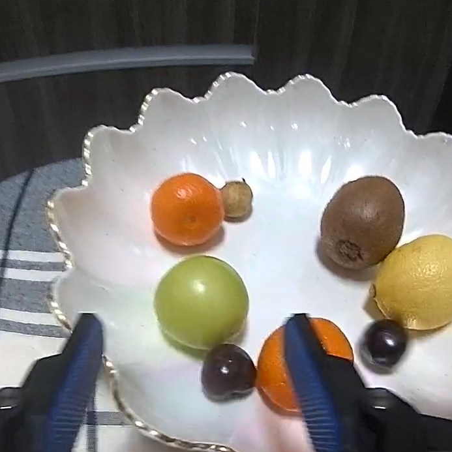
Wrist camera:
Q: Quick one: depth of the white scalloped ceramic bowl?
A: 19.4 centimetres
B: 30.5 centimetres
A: B
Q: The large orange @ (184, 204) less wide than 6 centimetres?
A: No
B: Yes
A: B
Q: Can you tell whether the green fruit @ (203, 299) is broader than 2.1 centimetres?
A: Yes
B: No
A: A
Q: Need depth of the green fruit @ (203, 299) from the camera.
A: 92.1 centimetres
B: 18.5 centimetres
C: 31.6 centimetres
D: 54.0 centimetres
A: B
